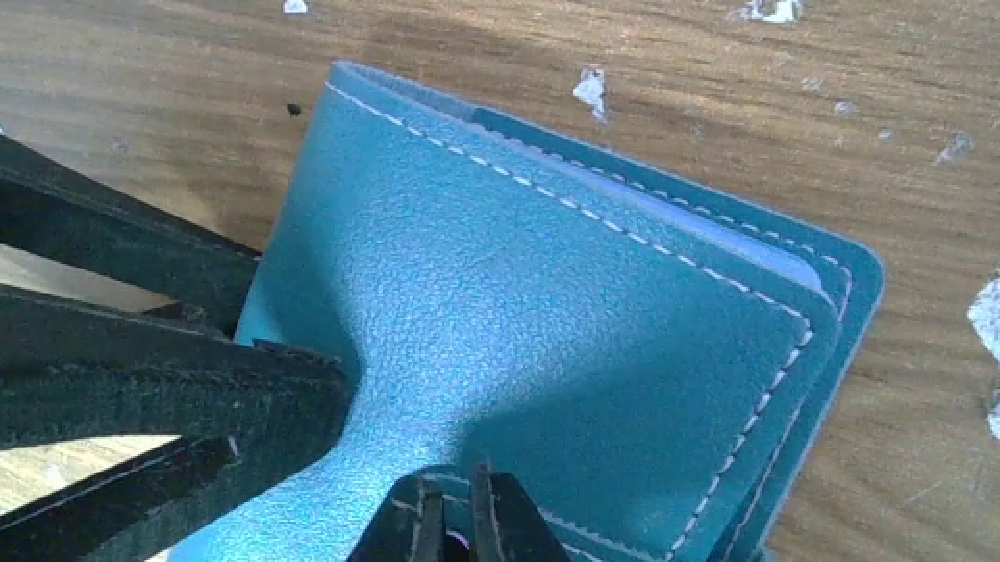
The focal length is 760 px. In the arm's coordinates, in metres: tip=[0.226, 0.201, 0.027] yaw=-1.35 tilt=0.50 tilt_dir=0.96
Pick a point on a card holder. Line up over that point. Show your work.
Card holder: pixel (549, 308)
Going straight down, the gripper lands at: (458, 517)
Offset right in the picture ≈ 0.010 m
Offset up in the picture ≈ 0.027 m
Picture right, in the arm's axes = (cos(yaw), sin(yaw)) = (cos(-1.35), sin(-1.35)) = (0.219, -0.976)
Picture up, in the arm's axes = (-sin(yaw), cos(yaw)) = (0.976, 0.219)
Move = offset right × picture right + offset up × picture up = 0.010 × (0.219, -0.976) + 0.027 × (0.976, 0.219) = (0.029, -0.004) m
Goal = tip + move = (0.226, 0.201) + (0.029, -0.004) = (0.255, 0.197) m
Length of the move = √(0.029² + (-0.004)²) = 0.029 m
Lined up already (within 0.02 m)? 0.029 ≥ 0.02, so no
